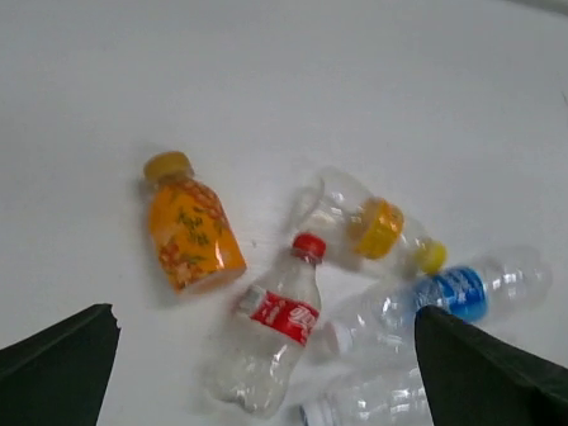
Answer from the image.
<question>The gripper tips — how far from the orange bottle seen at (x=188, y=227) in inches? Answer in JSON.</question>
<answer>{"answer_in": 10.0}</answer>
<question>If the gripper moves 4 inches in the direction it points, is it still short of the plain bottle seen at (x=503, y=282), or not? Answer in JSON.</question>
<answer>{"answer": true}</answer>
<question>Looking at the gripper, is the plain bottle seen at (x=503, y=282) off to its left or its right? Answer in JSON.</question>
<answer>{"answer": "right"}</answer>
